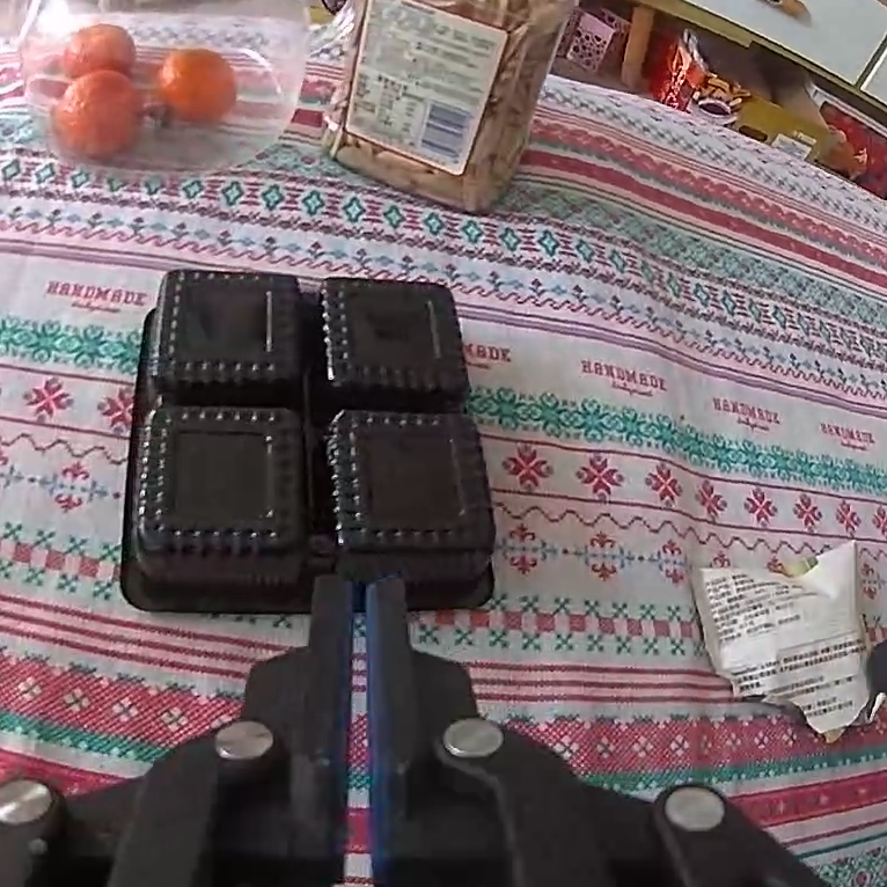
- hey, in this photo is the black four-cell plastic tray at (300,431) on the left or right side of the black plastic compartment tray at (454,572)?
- left
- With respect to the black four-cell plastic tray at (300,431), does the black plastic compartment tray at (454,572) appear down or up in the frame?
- down
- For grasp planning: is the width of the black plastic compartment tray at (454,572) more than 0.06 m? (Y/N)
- Y
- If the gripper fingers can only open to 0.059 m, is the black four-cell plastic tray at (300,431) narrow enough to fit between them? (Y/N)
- N
